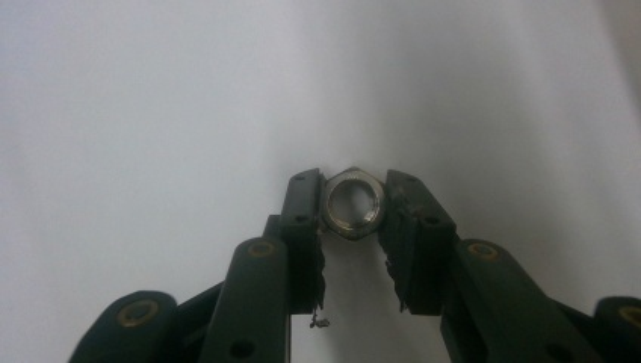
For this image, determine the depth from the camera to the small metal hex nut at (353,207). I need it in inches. 3.8 in
